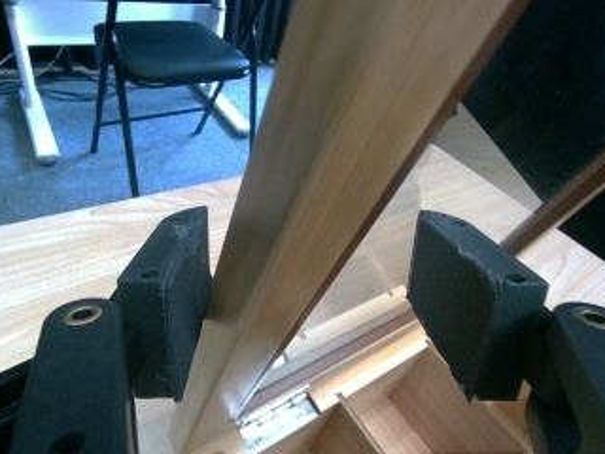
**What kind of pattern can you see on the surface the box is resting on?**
A light wood grain

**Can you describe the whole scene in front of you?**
Your two black gripper fingers are on either side of the wooden edge of an open lid with a clear panel, attached to a wooden box with divided compartments. The box sits on a light wood-look surface. Behind it, a black folding chair stands on a blue-grey carpet near a white metal frame.

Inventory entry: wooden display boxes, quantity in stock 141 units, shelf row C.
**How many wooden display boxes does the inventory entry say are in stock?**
The entry lists 141 units in stock.

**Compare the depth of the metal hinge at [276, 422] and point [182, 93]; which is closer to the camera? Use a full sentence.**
Between point [182, 93] and the metal hinge at [276, 422], the nearer to the camera turns out to be the metal hinge at [276, 422].

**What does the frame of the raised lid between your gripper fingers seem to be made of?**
The frame seems to be made of wood.

